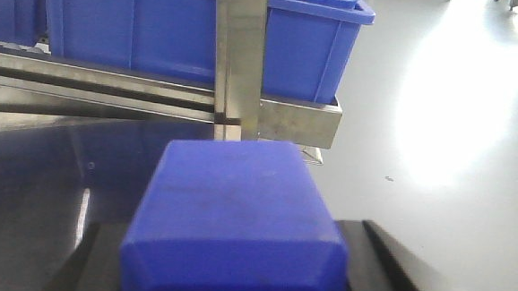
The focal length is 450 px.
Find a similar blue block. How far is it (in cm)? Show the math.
Pixel: (234, 249)
Edges: (121, 251), (346, 251)
Apparent size = 346 - 121 = 225 px
True size ≈ 3.9 cm
Depth = focal length * true size / apparent size = 450 * 3.9 / 225 = 7.8 cm
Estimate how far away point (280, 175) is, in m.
0.10
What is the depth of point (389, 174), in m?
1.72
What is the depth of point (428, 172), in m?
1.74
